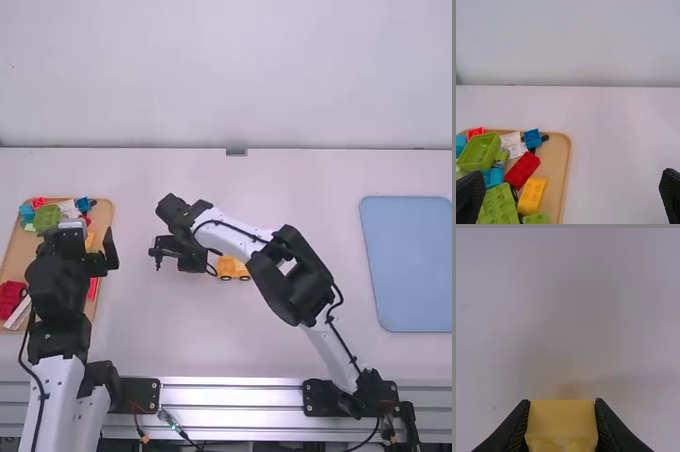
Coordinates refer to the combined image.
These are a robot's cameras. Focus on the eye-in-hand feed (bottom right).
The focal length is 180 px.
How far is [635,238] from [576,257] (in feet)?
0.099

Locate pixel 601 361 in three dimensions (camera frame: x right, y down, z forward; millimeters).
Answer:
(20, 12, 108)

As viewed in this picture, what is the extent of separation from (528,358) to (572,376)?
28mm

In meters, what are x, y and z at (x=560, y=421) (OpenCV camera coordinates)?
(-0.003, 0.036, 0.081)

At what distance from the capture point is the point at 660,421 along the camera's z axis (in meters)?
0.121

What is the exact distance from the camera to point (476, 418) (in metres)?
0.115

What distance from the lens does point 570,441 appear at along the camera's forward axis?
0.250ft

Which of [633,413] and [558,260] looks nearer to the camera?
[558,260]

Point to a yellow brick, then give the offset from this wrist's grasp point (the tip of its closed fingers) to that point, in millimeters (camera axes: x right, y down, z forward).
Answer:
[561, 419], offset (0, 0, -13)

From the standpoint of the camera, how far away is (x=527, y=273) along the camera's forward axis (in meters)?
0.094

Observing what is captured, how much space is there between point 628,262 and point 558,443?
92mm

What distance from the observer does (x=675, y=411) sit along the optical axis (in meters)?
0.120

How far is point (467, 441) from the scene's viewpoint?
12.0 cm

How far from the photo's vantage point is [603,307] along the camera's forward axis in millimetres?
100

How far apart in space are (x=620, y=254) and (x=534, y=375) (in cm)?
8.1

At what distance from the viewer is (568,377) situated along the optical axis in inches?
4.34
